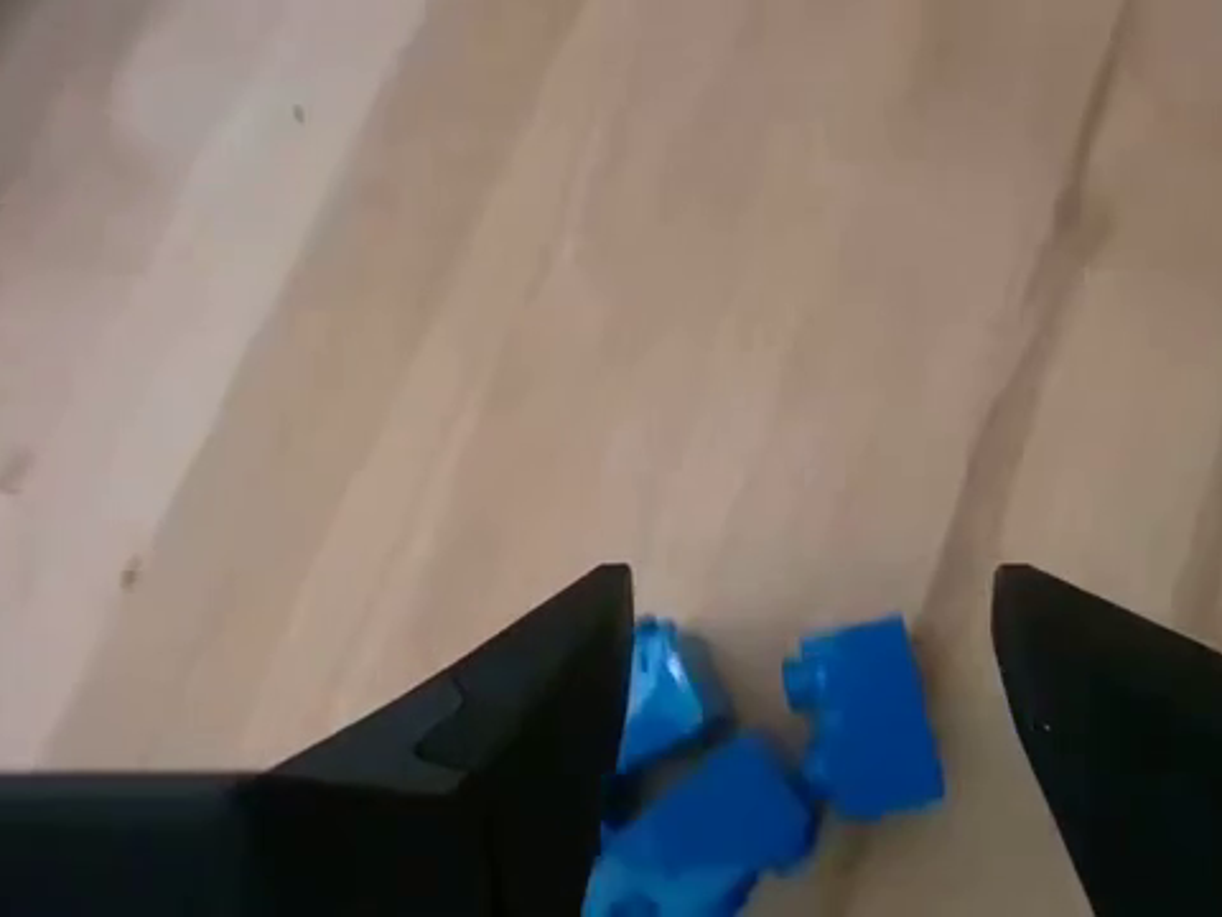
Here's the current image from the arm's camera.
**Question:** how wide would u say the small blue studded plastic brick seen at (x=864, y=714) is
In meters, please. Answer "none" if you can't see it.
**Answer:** 0.022

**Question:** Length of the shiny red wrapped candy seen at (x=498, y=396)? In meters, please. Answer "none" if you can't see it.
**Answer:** none

